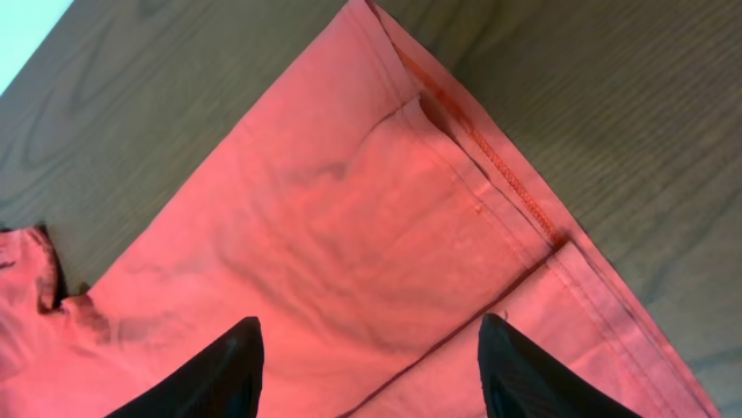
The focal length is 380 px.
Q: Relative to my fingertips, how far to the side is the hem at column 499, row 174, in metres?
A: Estimate: 0.082 m to the right.
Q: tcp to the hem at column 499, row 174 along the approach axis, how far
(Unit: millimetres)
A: Close to 153 mm.
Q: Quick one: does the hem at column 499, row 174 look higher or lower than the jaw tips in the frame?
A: In the frame, the hem at column 499, row 174 appears higher than the jaw tips.
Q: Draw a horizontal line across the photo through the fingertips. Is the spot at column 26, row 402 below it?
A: Yes.
